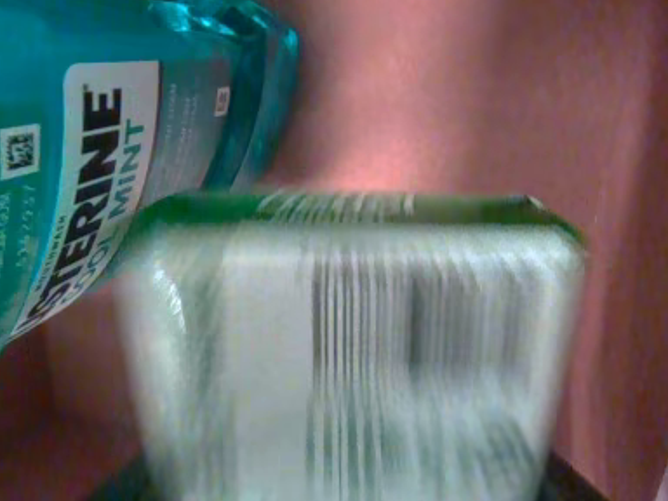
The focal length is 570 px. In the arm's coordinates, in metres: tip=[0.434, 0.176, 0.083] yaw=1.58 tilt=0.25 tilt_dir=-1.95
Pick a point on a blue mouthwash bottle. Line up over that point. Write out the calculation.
Blue mouthwash bottle: pixel (7, 106)
Going straight down, the gripper lands at: (396, 277)
Error right in the picture ≈ -0.033 m
Error up in the picture ≈ 0.058 m
Picture right, in the arm's axes = (cos(yaw), sin(yaw)) = (cos(1.58), sin(1.58)) = (-0.009, 1.000)
Picture up, in the arm's axes = (-sin(yaw), cos(yaw)) = (-1.000, -0.009)
Move = error right * picture right + error up * picture up = -0.033 * (-0.009, 1.000) + 0.058 * (-1.000, -0.009) = (-0.058, -0.034) m
Goal = tip + move = (0.434, 0.176) + (-0.058, -0.034) = (0.376, 0.142) m
Length of the move = sqrt((-0.058)^2 + (-0.034)^2) = 0.067 m
Lined up before moving (within 0.02 m)? 0.067 >= 0.02, so no
